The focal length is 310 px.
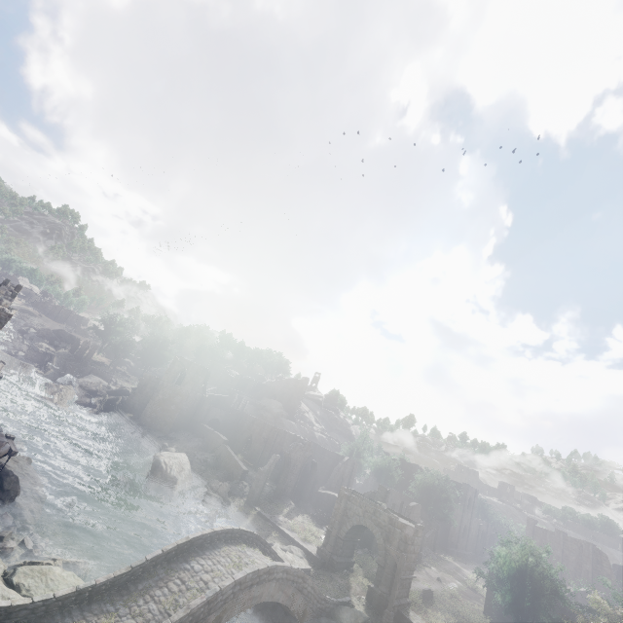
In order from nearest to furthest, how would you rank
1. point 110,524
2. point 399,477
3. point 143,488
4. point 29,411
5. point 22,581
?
1. point 22,581
2. point 110,524
3. point 143,488
4. point 29,411
5. point 399,477

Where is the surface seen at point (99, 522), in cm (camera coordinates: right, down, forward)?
(-1561, 1554, 2297)

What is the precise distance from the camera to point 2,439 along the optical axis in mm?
6820

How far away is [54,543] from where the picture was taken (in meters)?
18.0

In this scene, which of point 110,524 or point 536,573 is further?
point 536,573

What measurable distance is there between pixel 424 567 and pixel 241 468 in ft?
92.4

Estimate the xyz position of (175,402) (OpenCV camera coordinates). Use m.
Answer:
(-21.37, 14.33, 49.03)

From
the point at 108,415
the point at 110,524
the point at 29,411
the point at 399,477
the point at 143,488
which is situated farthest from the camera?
the point at 399,477

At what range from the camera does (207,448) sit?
45406 mm

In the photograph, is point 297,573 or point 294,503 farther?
point 294,503

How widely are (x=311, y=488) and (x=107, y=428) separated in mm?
29567

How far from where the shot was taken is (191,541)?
16.8 metres

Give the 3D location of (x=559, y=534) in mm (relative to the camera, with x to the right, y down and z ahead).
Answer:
(44587, 40207, 56062)

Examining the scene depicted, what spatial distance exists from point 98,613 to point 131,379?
2877 inches

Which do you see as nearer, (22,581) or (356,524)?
(22,581)

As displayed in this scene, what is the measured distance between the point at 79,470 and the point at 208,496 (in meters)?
12.6

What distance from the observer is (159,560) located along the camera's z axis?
1551cm

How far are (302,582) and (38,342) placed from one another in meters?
81.7

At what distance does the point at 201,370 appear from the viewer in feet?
167

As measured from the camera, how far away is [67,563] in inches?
629

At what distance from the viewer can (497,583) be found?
1090 inches

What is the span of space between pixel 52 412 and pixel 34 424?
6.85 meters

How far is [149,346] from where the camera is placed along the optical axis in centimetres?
7906
